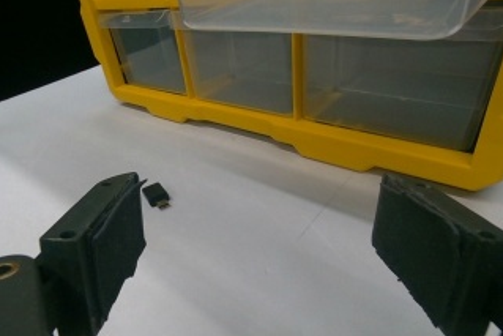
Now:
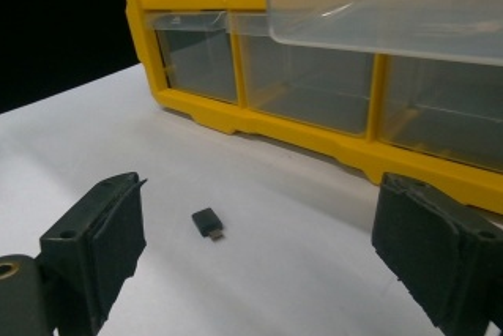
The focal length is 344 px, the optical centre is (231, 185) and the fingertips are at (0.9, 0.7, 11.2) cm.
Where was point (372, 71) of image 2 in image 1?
[291, 55]
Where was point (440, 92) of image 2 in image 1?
[360, 78]
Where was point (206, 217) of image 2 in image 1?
[154, 190]
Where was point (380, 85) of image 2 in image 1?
[300, 68]
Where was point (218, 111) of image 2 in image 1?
[169, 101]
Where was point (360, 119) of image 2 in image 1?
[288, 100]
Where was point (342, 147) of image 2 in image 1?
[275, 126]
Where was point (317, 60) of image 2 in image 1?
[259, 54]
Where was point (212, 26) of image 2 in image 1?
[157, 23]
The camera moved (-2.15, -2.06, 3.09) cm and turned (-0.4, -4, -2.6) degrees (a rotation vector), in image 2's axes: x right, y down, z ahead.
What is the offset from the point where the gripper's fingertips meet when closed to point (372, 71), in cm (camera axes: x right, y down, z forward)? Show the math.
In image 1: (291, 55)
Lens distortion: small
Corrected for the turn = (291, 55) rotated by (0.4, 4, 2.6) degrees = (322, 54)
Parallax in x = 322 - 372 = -50 px
Pixels from centre = 322 - 231 = 91 px
Depth = (focal length × move right - pixels from centre × move ahead) / parallax = (344 × (-2.15) - 91 × 3.09) / (-50) = (-739.6 - 281.19) / (-50) = -1020.79 / (-50) = 20.4 cm
Right of the camera = (x - centre x) × depth / focal length = (372 - 231) × 20.4 / 344 = 8.4 cm
Down from the camera = (y - centre y) × depth / focal length = (71 - 185) × 20.4 / 344 = -6.8 cm
Offset = (right, down, depth) - fingertips = (8.4, -6.8, 20.4) - (0.9, 0.7, 11.2) = (7.5, -7.5, 9.2) cm
If I closed now, would that point be between the fingertips? no
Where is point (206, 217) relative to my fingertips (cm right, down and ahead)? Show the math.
In image 1: (154, 190)
Lens distortion: small
Corrected for the turn = (154, 190) rotated by (0.4, 4, 2.6) degrees = (179, 185)
Parallax in y = 185 - 217 = -32 px
Pixels from centre = 185 - 185 = 0 px
Depth = (focal length × move down - pixels from centre × move ahead) / parallax = (344 × (-2.06) - 0 × 3.09) / (-32) = (-708.64 - 0) / (-32) = -708.64 / (-32) = 22.1 cm
Right of the camera = (x - centre x) × depth / focal length = (206 - 231) × 22.1 / 344 = -1.6 cm
Down from the camera = (y - centre y) × depth / focal length = (217 - 185) × 22.1 / 344 = 2.1 cm
Offset = (right, down, depth) - fingertips = (-1.6, 2.1, 22.1) - (0.9, 0.7, 11.2) = (-2.5, 1.4, 10.9) cm
If I closed now, would that point be between the fingertips? no
